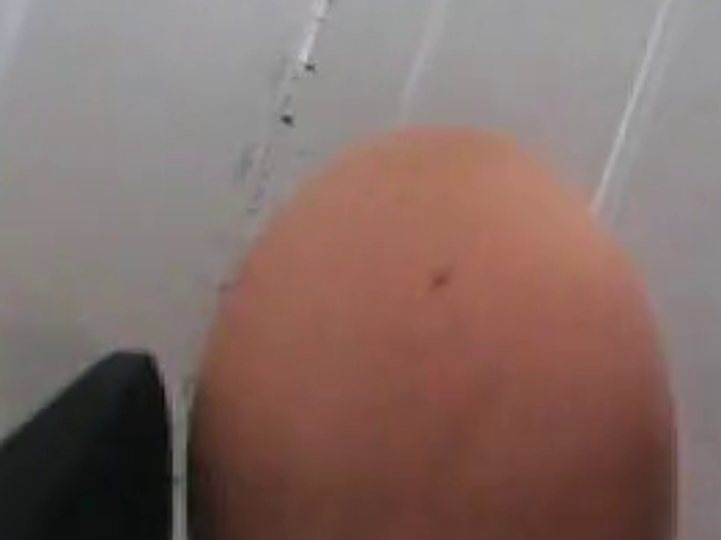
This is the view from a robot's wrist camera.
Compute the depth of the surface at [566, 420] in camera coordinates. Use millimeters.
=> Roughly 109 mm from the viewpoint.
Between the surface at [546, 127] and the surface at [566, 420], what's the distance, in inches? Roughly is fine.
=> About 2 in apart.
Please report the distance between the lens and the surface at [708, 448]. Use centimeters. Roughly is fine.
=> About 14 cm.
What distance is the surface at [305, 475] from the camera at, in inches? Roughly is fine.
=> I'd say 4 in.
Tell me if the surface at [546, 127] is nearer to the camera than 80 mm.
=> no
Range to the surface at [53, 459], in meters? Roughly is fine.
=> Maybe 0.10 m.
